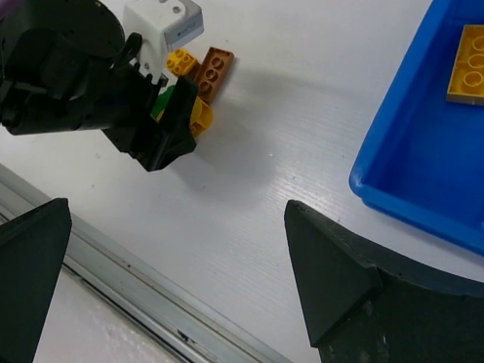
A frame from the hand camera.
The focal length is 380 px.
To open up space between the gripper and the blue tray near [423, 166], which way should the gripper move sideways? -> left
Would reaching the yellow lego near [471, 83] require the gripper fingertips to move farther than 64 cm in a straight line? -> no
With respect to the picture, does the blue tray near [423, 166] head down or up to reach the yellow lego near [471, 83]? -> up
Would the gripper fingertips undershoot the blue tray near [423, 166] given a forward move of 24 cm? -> no
